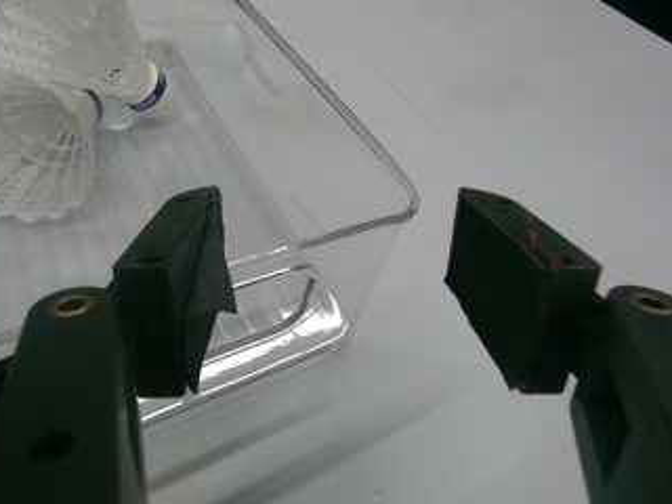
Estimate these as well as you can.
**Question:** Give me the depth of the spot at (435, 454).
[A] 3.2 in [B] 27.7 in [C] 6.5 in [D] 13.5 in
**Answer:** C

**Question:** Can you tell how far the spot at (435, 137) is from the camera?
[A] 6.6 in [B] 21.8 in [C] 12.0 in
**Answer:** C

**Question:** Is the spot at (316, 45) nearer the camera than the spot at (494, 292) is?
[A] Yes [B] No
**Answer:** B

